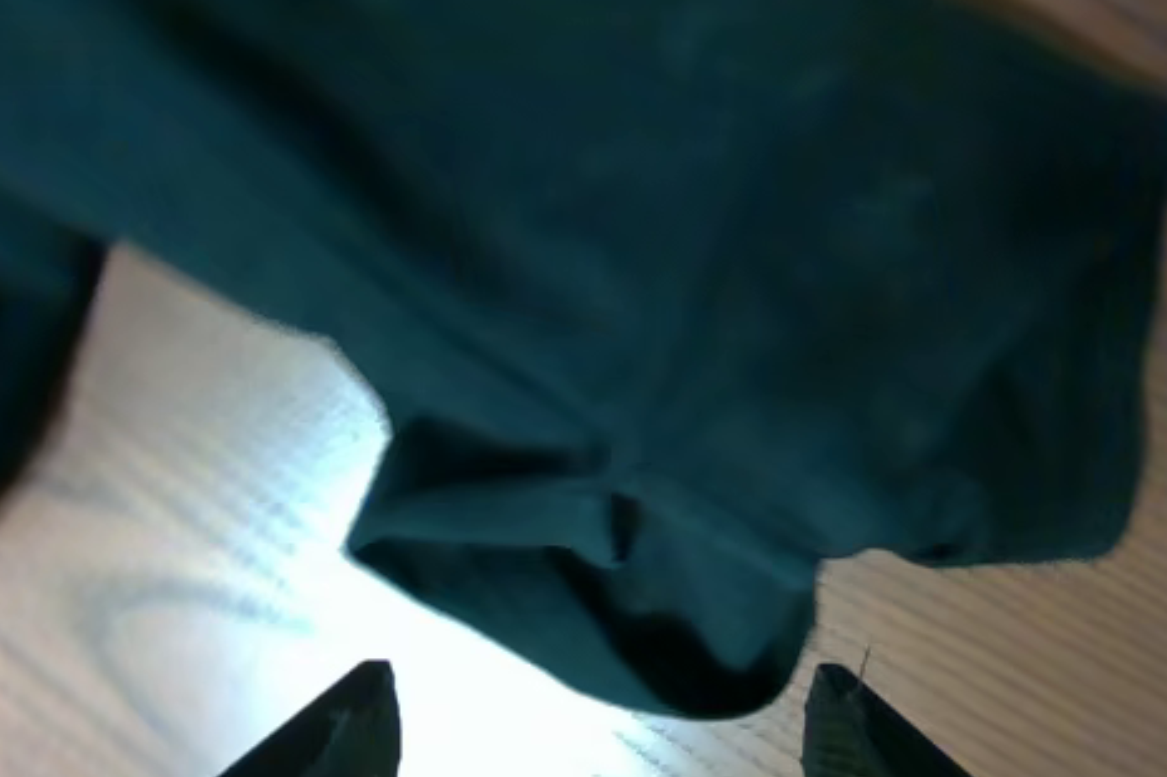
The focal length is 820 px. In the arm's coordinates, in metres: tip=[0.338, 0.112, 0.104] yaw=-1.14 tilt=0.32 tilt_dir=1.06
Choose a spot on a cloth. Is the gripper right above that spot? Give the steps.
Cloth: pixel (707, 232)
Where the gripper would land: (687, 504)
Offset right in the image ≈ 0.002 m
Offset up in the image ≈ 0.063 m
Image right, in the arm's axes = (cos(yaw), sin(yaw)) = (cos(-1.14), sin(-1.14)) = (0.418, -0.909)
Image up, in the arm's axes = (-sin(yaw), cos(yaw)) = (0.909, 0.418)
Move = offset right · image right + offset up · image up = 0.002 · (0.418, -0.909) + 0.063 · (0.909, 0.418) = (0.058, 0.025) m
New position = tip + move = (0.338, 0.112) + (0.058, 0.025) = (0.396, 0.137) m
Distance to move = √(0.058² + 0.025²) = 0.063 m
Lined up (within 0.02 m)? 0.063 ≥ 0.02, so no
